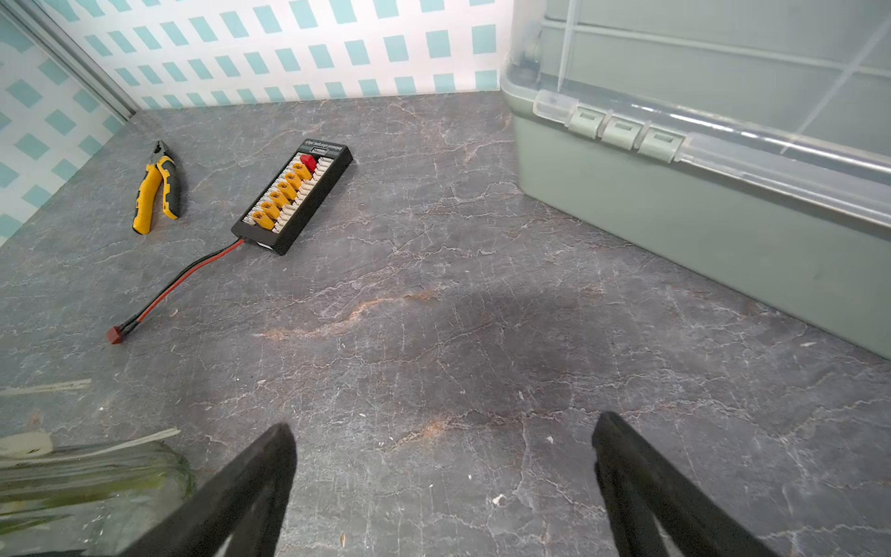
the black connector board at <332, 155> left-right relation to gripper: left
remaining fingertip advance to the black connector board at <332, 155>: 32.5 cm
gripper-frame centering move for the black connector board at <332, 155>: 12.9 cm left, then 3.6 cm up
